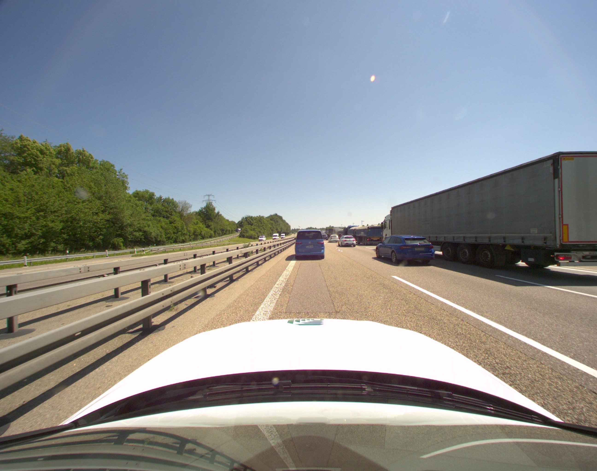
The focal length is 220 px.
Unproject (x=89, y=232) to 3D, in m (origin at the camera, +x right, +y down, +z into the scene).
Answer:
(-32.54, -0.31, 34.09)

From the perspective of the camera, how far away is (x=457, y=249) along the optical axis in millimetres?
11809

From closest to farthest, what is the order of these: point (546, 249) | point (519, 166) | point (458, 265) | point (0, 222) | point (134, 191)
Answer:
point (546, 249), point (519, 166), point (458, 265), point (0, 222), point (134, 191)

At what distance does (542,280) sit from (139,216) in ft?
190

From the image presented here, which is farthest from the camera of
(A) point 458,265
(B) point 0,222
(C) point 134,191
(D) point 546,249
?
(C) point 134,191

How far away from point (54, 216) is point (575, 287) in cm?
4748

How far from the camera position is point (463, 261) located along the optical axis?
36.5 ft

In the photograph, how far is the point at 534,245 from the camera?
821 cm

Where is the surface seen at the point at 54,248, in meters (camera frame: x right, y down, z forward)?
(-34.32, 1.95, 30.87)

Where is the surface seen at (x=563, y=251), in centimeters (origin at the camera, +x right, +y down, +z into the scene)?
(832, 54, 713)

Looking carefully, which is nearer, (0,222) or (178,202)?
(0,222)

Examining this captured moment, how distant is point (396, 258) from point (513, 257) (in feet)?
15.3

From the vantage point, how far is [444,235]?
494 inches

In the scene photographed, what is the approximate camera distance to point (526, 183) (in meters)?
7.83

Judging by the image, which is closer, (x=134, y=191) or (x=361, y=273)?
(x=361, y=273)

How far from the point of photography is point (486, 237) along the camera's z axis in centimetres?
961

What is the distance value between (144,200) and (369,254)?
6647cm

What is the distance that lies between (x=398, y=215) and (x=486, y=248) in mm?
9455

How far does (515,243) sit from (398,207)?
1105 centimetres

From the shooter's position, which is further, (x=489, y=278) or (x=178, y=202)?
(x=178, y=202)

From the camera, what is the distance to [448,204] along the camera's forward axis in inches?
481

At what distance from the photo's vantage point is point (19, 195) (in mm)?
25434

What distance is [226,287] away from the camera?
6.76 meters
